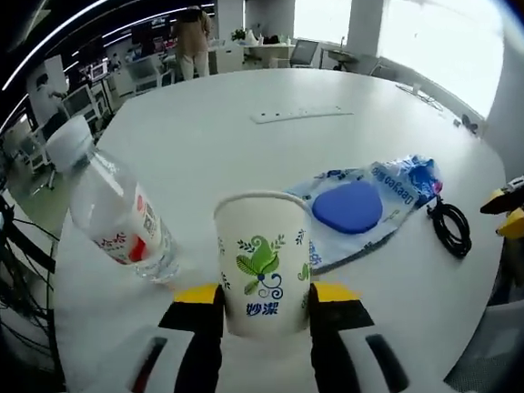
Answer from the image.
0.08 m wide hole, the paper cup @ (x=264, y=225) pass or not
yes
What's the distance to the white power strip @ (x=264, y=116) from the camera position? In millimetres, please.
411
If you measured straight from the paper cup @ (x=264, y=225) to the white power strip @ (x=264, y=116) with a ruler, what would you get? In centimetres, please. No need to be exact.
38
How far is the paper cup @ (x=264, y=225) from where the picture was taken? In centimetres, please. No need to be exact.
10
